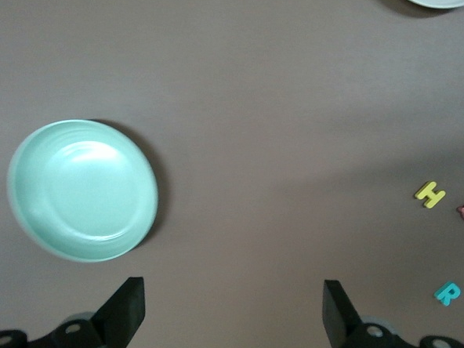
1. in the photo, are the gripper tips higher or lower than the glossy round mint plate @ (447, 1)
The gripper tips are lower in the photo.
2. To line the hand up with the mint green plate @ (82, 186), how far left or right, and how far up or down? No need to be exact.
Go 23 centimeters to the left and 3 centimeters up.
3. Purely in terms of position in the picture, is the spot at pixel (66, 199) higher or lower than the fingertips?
In the picture, the spot at pixel (66, 199) appears higher than the fingertips.
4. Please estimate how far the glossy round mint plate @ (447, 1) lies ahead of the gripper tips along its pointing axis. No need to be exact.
Approx. 24 centimeters.
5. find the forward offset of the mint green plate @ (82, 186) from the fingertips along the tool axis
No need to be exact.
Around 27 centimeters to go.
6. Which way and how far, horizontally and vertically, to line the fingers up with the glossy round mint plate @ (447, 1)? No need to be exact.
Just 26 centimeters to the right and 27 centimeters up.
